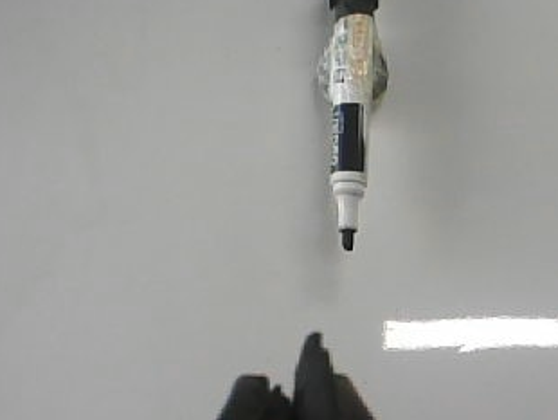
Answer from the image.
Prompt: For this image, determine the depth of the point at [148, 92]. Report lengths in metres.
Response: From the lens, the point at [148, 92] is about 0.386 m away.

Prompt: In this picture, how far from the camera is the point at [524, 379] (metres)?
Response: Relative to the camera, the point at [524, 379] sits at a depth of 0.348 m.

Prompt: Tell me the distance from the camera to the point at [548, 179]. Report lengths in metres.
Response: The camera sees the point at [548, 179] at a depth of 0.366 m.

